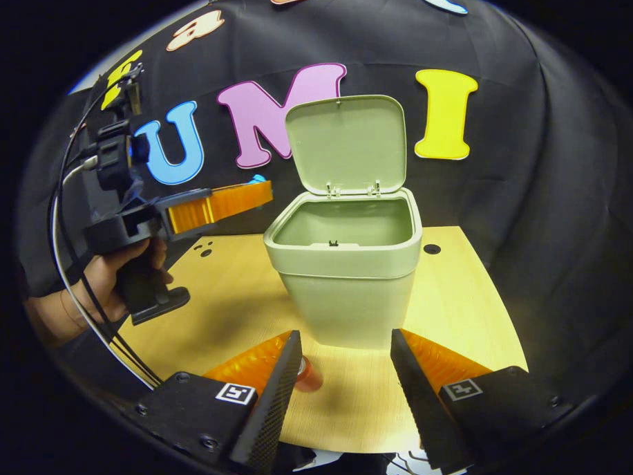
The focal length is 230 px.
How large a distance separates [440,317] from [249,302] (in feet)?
1.508

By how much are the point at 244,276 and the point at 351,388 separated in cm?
47.7

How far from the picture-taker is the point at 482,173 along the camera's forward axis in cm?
49.2

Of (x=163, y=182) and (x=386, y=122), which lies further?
(x=163, y=182)

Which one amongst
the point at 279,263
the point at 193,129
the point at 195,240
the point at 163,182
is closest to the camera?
the point at 279,263

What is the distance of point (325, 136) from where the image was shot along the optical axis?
1.098 feet

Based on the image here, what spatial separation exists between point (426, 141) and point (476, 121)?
0.539 ft

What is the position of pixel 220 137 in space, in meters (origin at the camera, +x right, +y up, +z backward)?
(-0.292, 0.329, -0.558)

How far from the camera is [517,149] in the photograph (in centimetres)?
39.4

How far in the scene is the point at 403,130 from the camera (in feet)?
0.952

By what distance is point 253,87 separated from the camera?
0.442m

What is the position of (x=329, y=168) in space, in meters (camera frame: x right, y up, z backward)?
(0.021, 0.137, -0.376)

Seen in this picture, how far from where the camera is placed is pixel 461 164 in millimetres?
493

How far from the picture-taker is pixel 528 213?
1.484 feet

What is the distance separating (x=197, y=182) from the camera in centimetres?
68.2

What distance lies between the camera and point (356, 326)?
316mm

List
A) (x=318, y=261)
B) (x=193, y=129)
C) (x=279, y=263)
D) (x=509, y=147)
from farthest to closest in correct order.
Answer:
(x=193, y=129)
(x=509, y=147)
(x=279, y=263)
(x=318, y=261)

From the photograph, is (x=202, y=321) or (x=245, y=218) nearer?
(x=202, y=321)

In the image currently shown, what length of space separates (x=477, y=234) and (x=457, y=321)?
0.448 m

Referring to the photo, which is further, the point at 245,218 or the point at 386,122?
the point at 245,218

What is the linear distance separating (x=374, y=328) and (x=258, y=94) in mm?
646

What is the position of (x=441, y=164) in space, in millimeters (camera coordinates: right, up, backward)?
(334, 228, -513)

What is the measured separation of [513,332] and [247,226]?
0.907m
